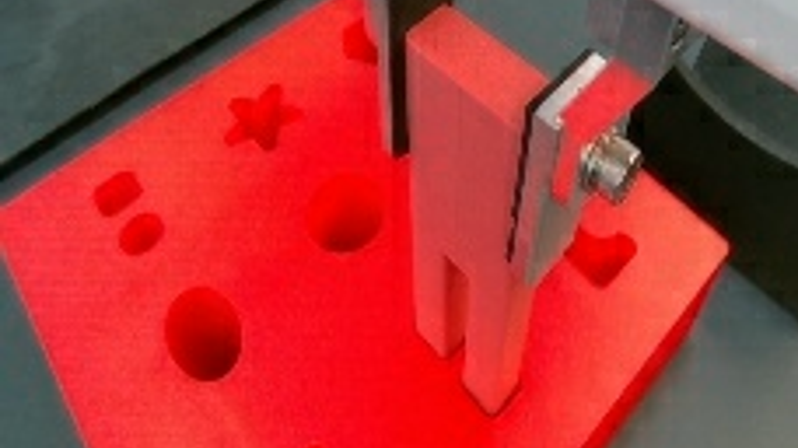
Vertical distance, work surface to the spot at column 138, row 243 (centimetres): 4
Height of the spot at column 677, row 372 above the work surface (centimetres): 0
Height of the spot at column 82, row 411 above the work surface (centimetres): 5
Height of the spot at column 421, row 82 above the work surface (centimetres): 14
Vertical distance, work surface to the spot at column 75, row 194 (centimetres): 5
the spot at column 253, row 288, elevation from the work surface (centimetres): 5
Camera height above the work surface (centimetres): 22
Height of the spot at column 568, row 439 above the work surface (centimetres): 5
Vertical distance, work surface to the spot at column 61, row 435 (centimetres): 0
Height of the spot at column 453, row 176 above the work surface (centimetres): 12
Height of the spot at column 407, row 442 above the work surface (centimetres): 5
